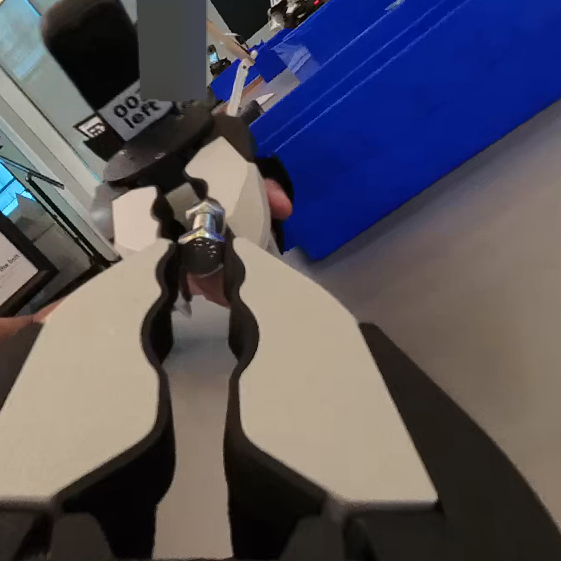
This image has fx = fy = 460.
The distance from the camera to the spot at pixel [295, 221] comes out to 15.1in.
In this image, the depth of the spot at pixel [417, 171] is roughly 15.2in.
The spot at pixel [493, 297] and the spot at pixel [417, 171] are 6.1in apart.
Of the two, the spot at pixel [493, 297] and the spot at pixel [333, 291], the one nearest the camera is the spot at pixel [493, 297].
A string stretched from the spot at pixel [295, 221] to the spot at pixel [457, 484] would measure 12.7in.
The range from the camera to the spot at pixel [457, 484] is 2.8in.
